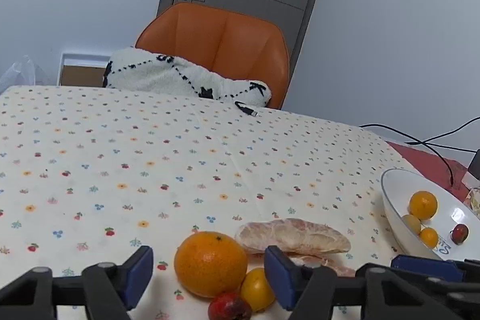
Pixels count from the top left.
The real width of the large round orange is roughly 4.4 centimeters.
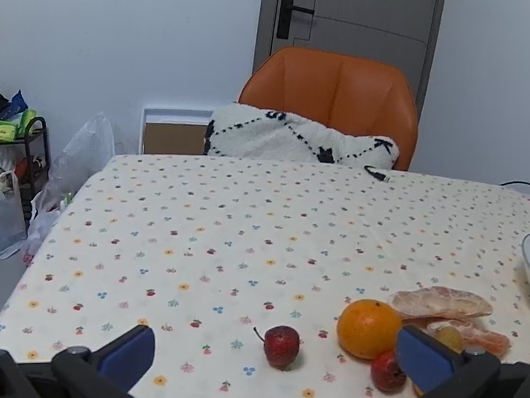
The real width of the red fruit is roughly 2.4 centimeters.
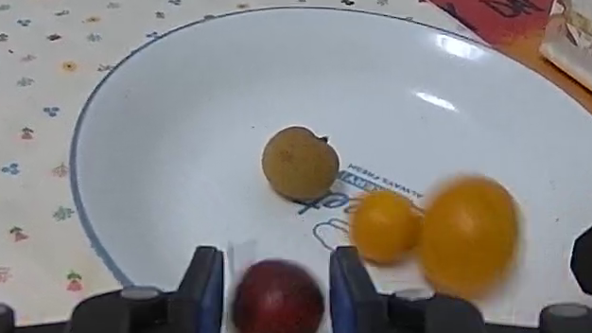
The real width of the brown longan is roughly 2.9 centimeters.
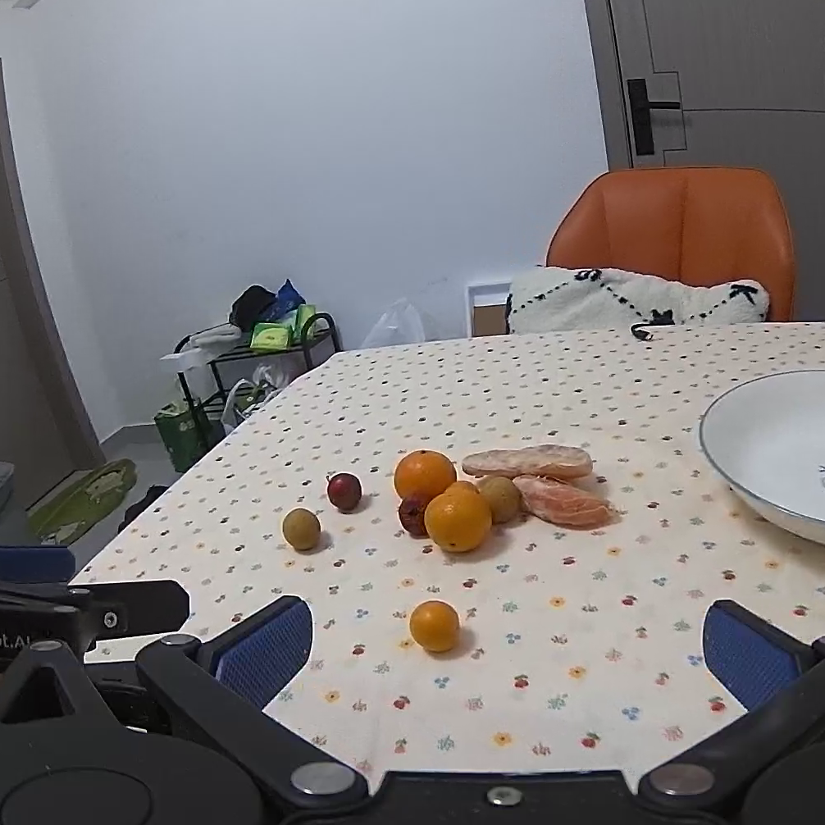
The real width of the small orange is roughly 2.5 centimeters.
